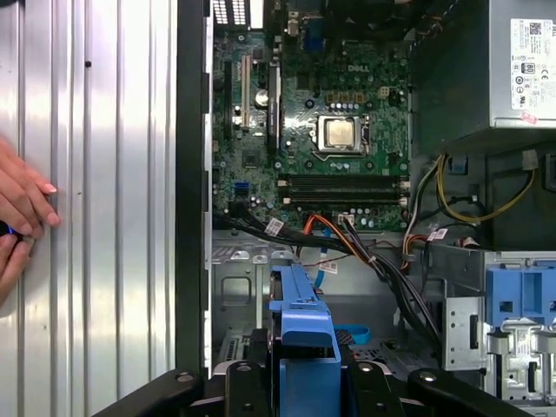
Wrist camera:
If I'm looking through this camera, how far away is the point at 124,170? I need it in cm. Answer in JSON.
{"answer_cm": 43.1}
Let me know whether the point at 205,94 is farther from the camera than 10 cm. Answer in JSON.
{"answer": true}
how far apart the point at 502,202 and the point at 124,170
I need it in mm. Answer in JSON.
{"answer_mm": 469}
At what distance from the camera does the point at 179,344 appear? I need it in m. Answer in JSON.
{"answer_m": 0.259}
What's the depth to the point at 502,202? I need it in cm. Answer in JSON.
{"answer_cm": 41.7}
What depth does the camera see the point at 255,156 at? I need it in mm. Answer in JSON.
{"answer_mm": 420}
